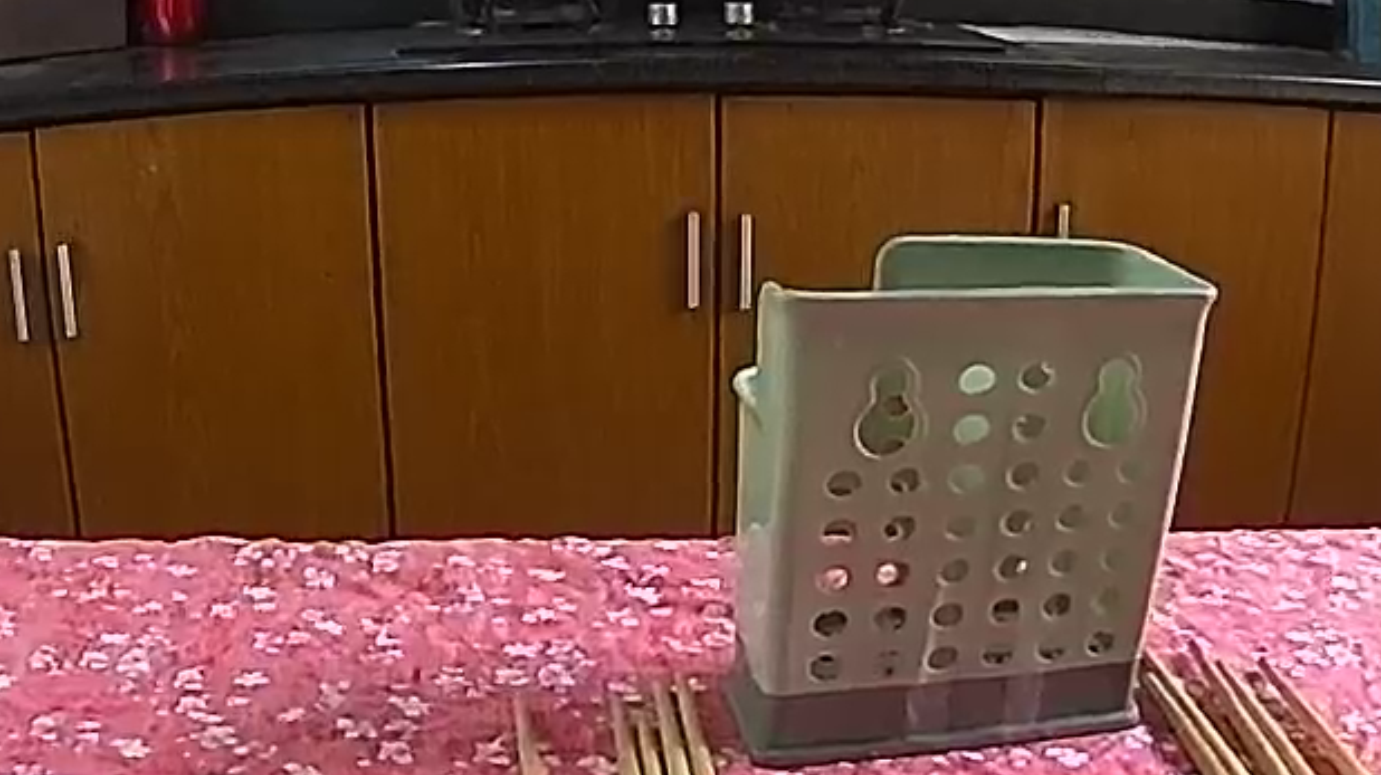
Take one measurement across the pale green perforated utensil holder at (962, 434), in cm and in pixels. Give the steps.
Physical span ≈ 15.8 cm
Edge pixels: (966, 744), (977, 237)
Span in pixels = sqrt((977 - 966)^2 + (744 - 237)^2) = 507 px
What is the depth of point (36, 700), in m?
0.440
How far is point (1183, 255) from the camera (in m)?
1.528
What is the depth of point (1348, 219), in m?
1.511
